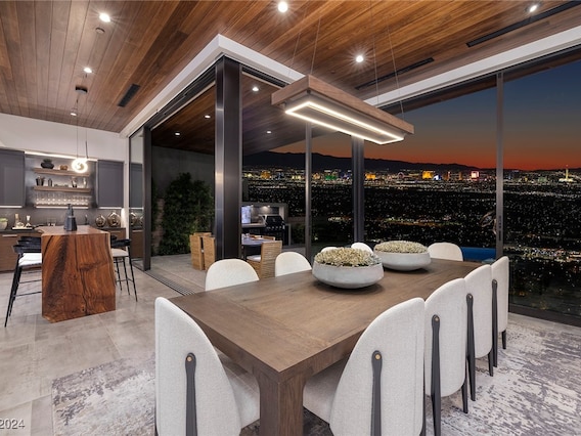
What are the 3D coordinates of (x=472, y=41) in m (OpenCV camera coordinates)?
(2.03, -1.98, 3.13)

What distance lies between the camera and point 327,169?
16.9 ft

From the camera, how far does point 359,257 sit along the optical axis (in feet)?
5.97

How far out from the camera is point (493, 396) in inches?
72.8

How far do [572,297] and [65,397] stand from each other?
192 inches

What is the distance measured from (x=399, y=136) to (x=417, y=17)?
3.93 ft

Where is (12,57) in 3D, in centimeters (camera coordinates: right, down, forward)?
(-340, -196, 349)

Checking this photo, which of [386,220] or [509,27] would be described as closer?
[509,27]

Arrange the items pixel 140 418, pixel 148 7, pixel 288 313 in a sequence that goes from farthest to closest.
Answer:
pixel 148 7 → pixel 140 418 → pixel 288 313

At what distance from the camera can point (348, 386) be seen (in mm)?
1029

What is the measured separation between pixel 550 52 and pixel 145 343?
5138mm

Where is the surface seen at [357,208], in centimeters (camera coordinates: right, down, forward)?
(116, -17, 485)

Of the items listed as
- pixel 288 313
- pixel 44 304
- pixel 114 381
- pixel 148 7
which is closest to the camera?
pixel 288 313

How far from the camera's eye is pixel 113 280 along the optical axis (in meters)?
3.57

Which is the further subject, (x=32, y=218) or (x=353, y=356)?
(x=32, y=218)

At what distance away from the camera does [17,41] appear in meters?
3.15

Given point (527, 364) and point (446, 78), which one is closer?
point (527, 364)

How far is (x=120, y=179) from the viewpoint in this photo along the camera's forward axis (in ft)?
22.6

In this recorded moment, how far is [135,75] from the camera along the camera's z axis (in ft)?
12.8

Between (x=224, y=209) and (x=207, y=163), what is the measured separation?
6.03 metres

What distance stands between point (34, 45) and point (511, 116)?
18.9 feet

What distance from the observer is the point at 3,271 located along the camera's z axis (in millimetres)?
5393

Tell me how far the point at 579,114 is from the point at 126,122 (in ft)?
24.7
